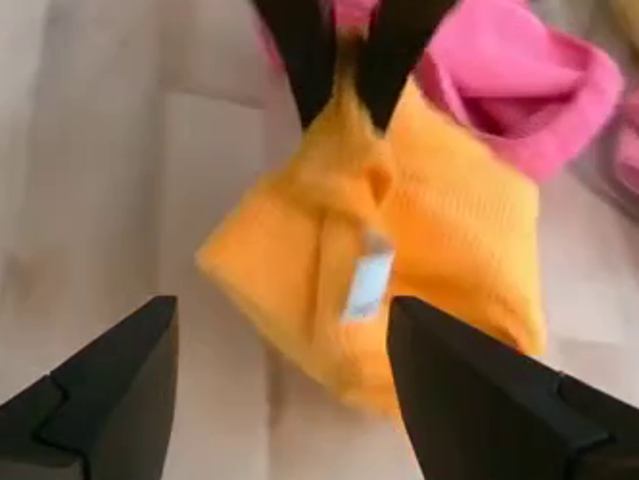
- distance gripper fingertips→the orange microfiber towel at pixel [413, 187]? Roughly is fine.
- Approximately 9 cm.
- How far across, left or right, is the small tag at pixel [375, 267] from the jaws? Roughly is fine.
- Should be 3 cm right.
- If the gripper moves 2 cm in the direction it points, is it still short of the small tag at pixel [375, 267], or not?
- yes
